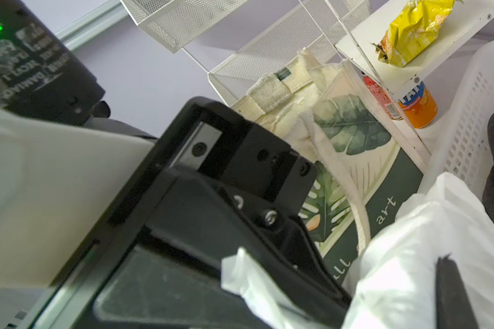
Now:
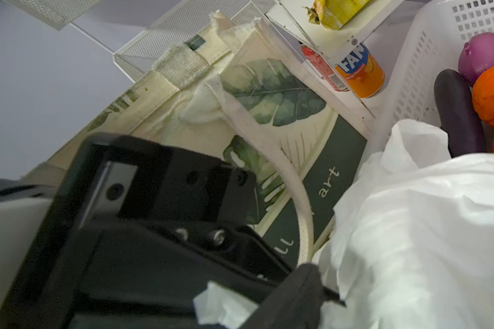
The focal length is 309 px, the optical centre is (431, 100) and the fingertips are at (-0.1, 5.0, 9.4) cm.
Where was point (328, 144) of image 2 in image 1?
[389, 175]
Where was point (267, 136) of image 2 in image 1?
[341, 163]
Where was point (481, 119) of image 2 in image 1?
out of view
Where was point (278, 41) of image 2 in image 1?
[358, 79]
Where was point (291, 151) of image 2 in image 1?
[358, 178]
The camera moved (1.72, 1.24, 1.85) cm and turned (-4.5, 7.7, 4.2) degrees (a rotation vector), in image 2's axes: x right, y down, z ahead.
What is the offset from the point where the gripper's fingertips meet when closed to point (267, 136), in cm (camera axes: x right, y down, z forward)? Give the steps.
Same point in image 1: (341, 163)
Lens distortion: small
Corrected for the turn = (341, 163) rotated by (4.5, -7.7, -4.2) degrees = (300, 149)
Parallax in x = 300 - 267 = 33 px
Pixels from centre = 300 - 431 = -131 px
Depth = (focal length × move right - pixels from centre × move ahead) / parallax = (309 × 1.72 - (-131) × 1.85) / 33 = (531.48 - (-242.35)) / 33 = 773.83 / 33 = 23.4 cm
Right of the camera = (x - centre x) × depth / focal length = (267 - 431) × 23.4 / 309 = -12.4 cm
Down from the camera = (y - centre y) × depth / focal length = (136 - 100) × 23.4 / 309 = 2.7 cm
From the fingertips = (right, down, depth) - fingertips = (-12.4, 2.7, 23.4) - (-0.1, 5.0, 9.4) = (-12.3, -2.3, 14.0) cm
Would the fingertips close on that exact spot? no
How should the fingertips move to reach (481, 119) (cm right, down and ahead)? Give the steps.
Same point in image 1: out of view, so can't triangulate
Estimated depth ≈ 35.2 cm
Right of the camera ≈ 5.7 cm
Down from the camera ≈ 2.0 cm
From the fingertips = (right, down, depth) - fingertips = (5.7, 2.0, 35.2) - (-0.1, 5.0, 9.4) = (5.8, -3.0, 25.8) cm
Would the fingertips close on that exact spot? no
